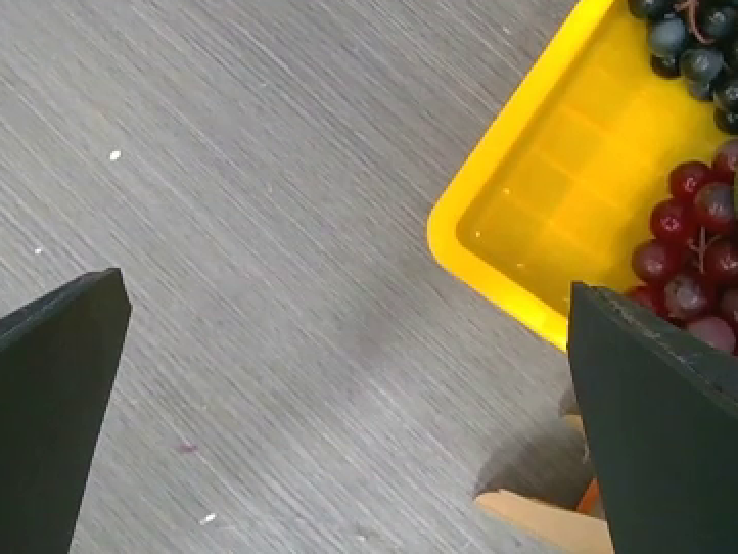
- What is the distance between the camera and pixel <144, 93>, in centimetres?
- Its depth is about 40.0 centimetres.
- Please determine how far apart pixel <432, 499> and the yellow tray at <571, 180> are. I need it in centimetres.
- 16.7 centimetres
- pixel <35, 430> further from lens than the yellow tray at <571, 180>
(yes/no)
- No.
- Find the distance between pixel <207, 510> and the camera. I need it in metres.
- Its depth is about 0.402 metres.
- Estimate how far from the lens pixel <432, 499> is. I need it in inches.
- Pixel <432, 499> sits about 15.6 inches away.
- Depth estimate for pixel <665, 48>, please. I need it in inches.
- 13.8 inches or so.
